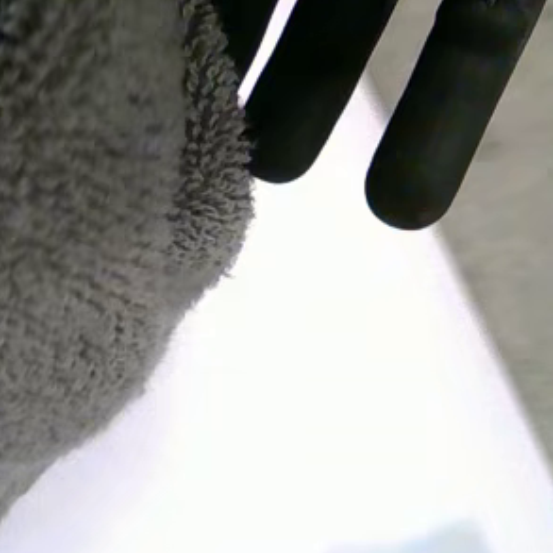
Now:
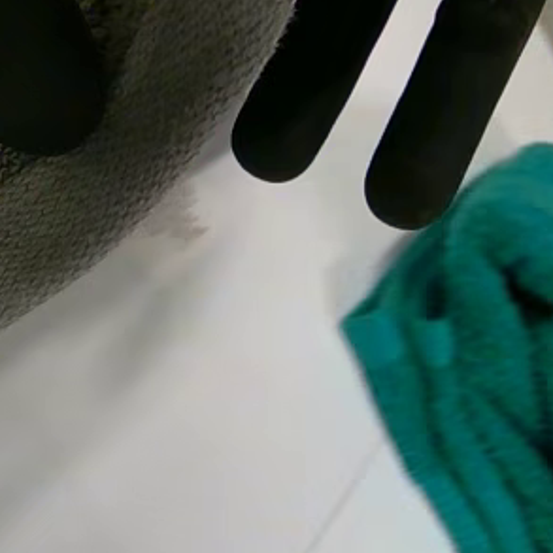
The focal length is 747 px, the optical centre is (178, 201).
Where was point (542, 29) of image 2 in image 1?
[526, 417]
